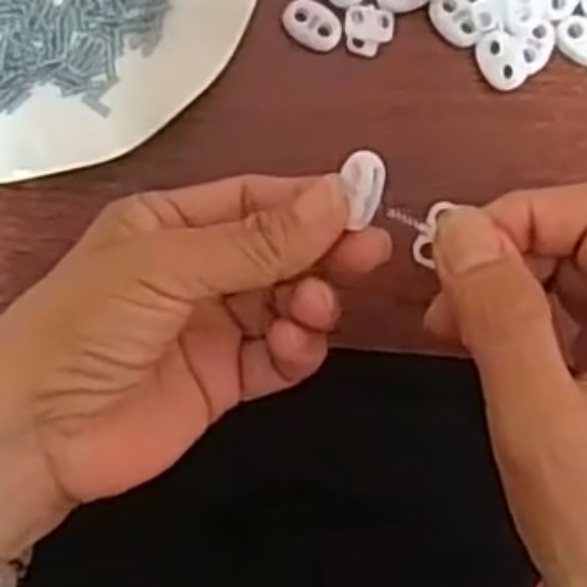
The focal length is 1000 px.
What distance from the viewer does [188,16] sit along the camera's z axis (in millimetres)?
353

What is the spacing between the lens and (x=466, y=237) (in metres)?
0.272

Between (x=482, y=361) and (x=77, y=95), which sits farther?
(x=77, y=95)

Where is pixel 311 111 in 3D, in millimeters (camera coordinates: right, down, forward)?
(6, -68, 375)

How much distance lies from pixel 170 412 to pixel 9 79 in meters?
0.137

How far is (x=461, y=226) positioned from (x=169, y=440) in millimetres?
105

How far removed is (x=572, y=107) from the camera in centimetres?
38.2

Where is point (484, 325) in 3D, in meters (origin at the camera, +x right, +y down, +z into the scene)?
(0.048, 0.008, 0.264)

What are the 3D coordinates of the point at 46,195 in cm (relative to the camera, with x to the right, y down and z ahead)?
(-9.1, -3.6, 35.9)

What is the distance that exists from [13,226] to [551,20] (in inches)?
8.43

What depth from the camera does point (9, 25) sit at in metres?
0.350

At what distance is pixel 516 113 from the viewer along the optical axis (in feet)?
1.242

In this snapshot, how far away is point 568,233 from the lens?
0.279 meters

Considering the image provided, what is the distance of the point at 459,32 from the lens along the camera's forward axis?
37.5 cm

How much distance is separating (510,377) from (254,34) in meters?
0.174

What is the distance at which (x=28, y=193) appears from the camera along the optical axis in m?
0.358

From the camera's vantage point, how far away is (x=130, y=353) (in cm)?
26.7

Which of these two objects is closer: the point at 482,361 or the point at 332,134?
the point at 482,361

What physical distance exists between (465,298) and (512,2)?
0.509 ft

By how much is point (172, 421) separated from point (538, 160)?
0.571ft
